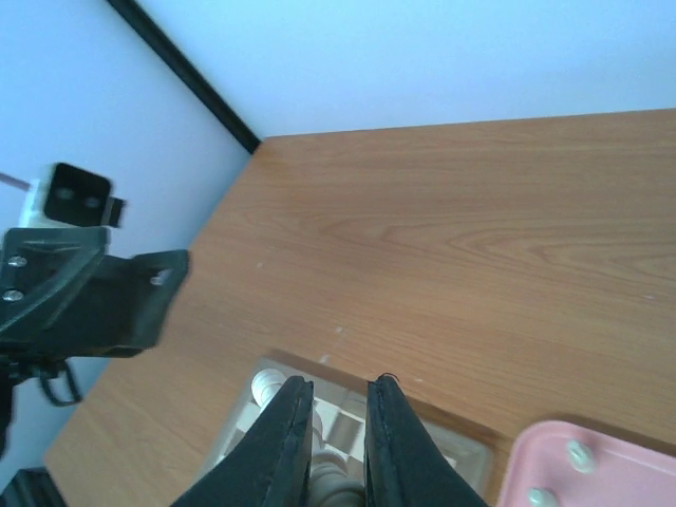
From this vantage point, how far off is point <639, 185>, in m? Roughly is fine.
0.40
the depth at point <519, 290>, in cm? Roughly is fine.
41
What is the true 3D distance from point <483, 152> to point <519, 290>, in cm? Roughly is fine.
21
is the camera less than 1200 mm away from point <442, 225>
Yes.
